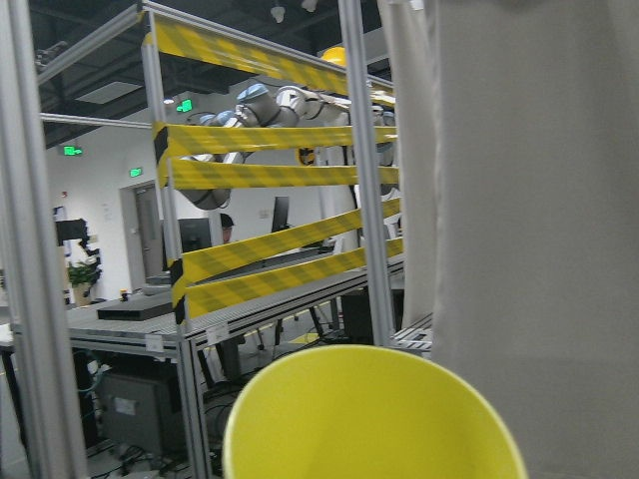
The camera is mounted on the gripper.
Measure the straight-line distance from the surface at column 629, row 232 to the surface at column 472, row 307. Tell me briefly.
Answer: The distance is about 256 mm.
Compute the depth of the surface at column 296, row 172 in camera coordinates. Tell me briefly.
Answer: Maybe 1822 mm.
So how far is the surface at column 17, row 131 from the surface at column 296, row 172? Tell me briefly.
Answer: My estimate is 1424 mm.
